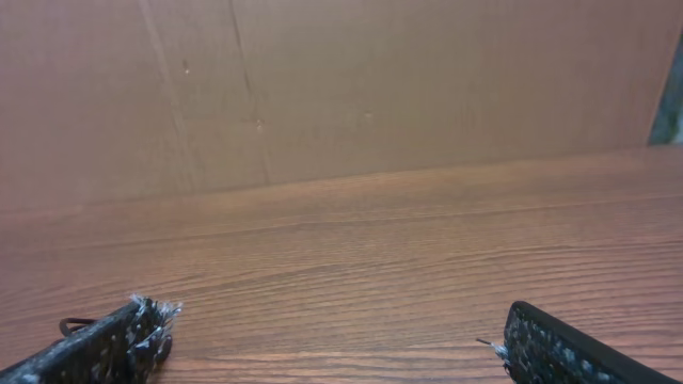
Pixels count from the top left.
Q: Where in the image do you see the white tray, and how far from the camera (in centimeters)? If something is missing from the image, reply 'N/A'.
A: N/A
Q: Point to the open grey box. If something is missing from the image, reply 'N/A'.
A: N/A
